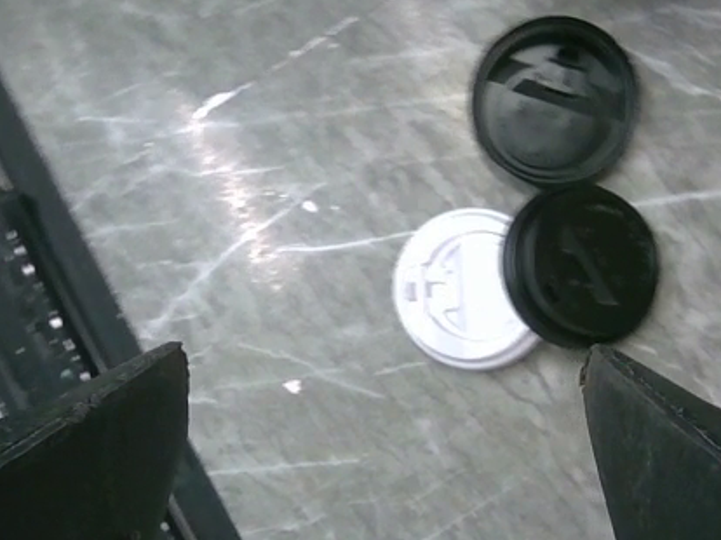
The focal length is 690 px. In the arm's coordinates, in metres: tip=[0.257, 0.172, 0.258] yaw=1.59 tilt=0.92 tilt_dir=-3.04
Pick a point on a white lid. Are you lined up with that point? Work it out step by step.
White lid: at (453, 303)
Where the gripper would land if lowered vertically: (450, 325)
Gap right in the picture ≈ 0.002 m
Gap up in the picture ≈ 0.012 m
Picture right, in the arm's axes = (cos(yaw), sin(yaw)) = (cos(1.59), sin(1.59)) = (-0.019, 1.000)
Picture up, in the arm's axes = (-sin(yaw), cos(yaw)) = (-1.000, -0.019)
Move = gap right × picture right + gap up × picture up = 0.002 × (-0.019, 1.000) + 0.012 × (-1.000, -0.019) = (-0.012, 0.002) m
Target = tip + move = (0.257, 0.172) + (-0.012, 0.002) = (0.245, 0.174) m
Distance to move = √((-0.012)² + 0.002²) = 0.012 m
Lined up (within 0.02 m)? 0.012 < 0.02, so yes
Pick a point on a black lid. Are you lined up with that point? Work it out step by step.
Black lid: at (554, 103)
Where the gripper would land if lowered vertically: (450, 325)
Gap right in the picture ≈ 0.057 m
Gap up in the picture ≈ 0.125 m
Picture right, in the arm's axes = (cos(yaw), sin(yaw)) = (cos(1.59), sin(1.59)) = (-0.019, 1.000)
Picture up, in the arm's axes = (-sin(yaw), cos(yaw)) = (-1.000, -0.019)
Move = gap right × picture right + gap up × picture up = 0.057 × (-0.019, 1.000) + 0.125 × (-1.000, -0.019) = (-0.126, 0.055) m
Target = tip + move = (0.257, 0.172) + (-0.126, 0.055) = (0.131, 0.227) m
Distance to move = √((-0.126)² + 0.055²) = 0.137 m
Lined up (within 0.02 m)? 0.137 ≥ 0.02, so no
